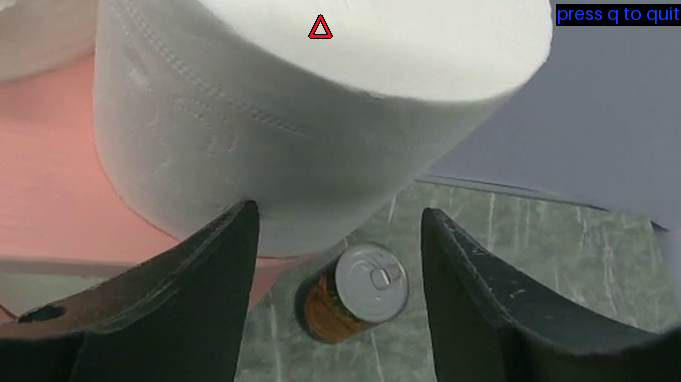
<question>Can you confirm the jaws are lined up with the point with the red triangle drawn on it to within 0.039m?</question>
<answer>no</answer>
